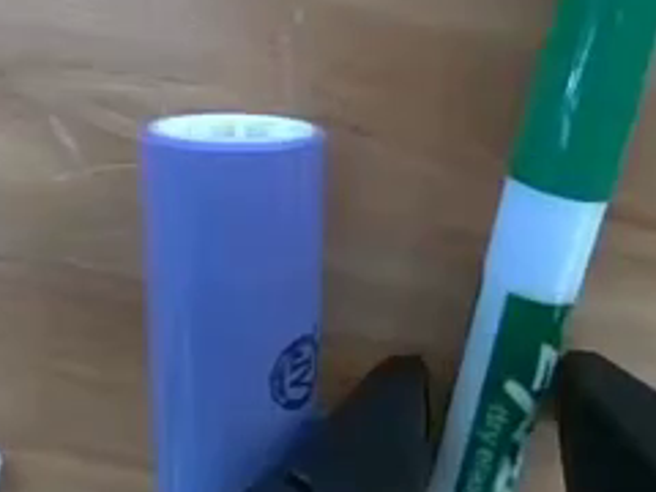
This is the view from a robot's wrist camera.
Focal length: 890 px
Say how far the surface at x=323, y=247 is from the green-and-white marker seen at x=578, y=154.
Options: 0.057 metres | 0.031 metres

0.031 metres

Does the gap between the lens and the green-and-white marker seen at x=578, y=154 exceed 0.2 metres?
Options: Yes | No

No

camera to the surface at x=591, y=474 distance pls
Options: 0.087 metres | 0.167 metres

0.087 metres

